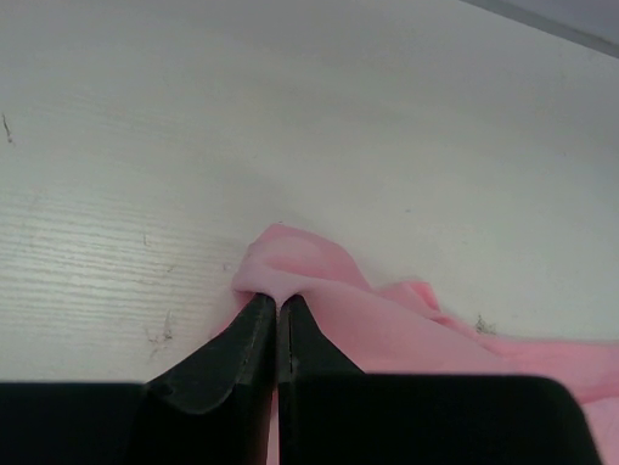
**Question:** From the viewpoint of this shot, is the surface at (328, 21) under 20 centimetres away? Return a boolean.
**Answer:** false

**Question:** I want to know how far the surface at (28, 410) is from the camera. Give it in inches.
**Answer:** 1.3

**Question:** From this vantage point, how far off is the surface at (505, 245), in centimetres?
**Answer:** 32.4

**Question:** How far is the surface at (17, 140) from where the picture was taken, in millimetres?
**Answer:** 238

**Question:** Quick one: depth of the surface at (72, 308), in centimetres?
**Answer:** 22.3

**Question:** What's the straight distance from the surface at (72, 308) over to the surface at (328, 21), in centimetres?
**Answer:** 24.5

